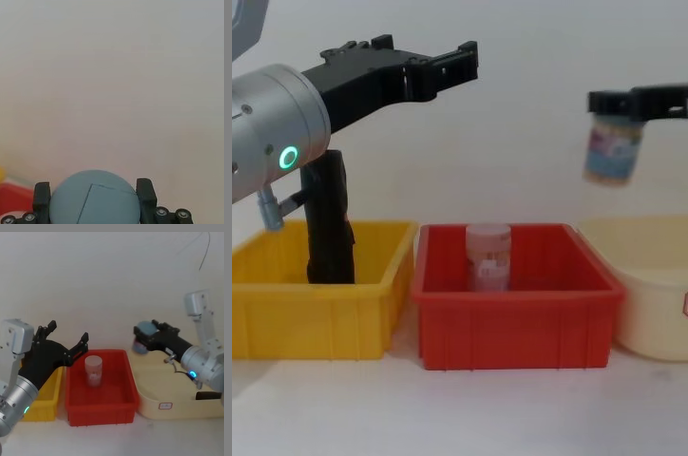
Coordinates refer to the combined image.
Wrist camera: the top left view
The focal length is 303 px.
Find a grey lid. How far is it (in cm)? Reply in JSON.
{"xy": [92, 212], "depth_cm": 15.7}
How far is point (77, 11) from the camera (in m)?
0.344
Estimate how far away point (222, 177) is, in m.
0.337
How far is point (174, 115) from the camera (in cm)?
33.4
